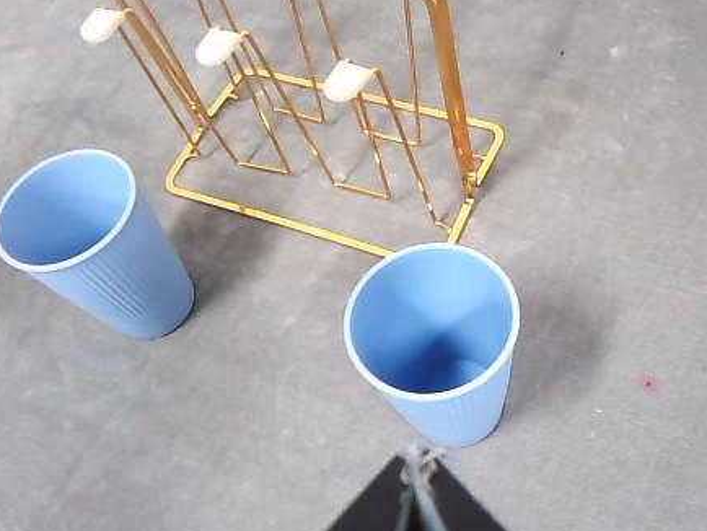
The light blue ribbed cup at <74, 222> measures 2.9 inches across.
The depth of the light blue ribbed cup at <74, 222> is 18.1 inches.
